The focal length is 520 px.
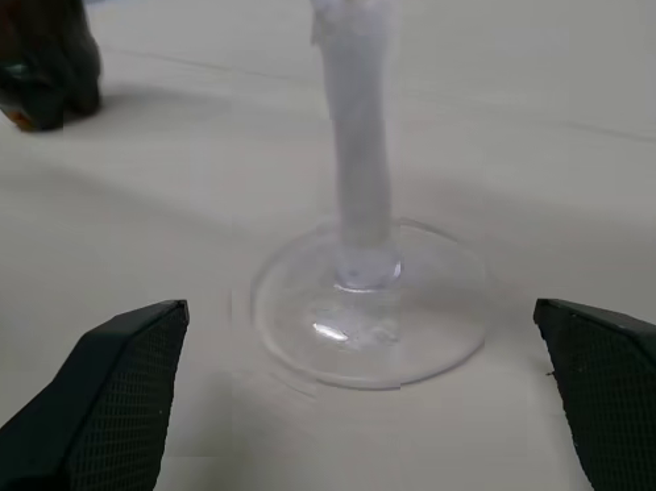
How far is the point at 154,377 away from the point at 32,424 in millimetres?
24

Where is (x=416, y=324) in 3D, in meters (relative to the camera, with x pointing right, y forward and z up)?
(0.025, 0.146, -0.022)

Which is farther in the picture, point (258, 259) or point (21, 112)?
point (21, 112)

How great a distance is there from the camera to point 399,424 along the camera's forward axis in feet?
0.394

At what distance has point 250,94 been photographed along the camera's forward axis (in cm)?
32.3

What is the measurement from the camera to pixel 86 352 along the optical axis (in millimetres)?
70

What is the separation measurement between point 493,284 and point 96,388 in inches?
4.73

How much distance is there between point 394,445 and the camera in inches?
4.55

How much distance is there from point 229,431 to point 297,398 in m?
0.018

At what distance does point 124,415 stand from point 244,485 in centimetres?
5.1

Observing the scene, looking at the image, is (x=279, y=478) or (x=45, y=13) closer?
(x=279, y=478)

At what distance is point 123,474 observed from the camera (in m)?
0.067

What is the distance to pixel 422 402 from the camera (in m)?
0.125

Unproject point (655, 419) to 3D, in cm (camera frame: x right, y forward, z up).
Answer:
(4.3, 6.8, -2.3)

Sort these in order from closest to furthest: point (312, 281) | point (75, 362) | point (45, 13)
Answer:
point (75, 362) → point (312, 281) → point (45, 13)

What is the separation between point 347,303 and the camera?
0.154 metres

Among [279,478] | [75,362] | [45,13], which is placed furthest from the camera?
[45,13]

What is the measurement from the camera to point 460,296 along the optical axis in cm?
15.2

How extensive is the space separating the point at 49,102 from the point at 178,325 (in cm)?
25.4

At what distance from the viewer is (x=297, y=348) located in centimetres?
14.3

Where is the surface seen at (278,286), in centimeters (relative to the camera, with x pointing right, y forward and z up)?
(-1.5, 16.4, -1.3)
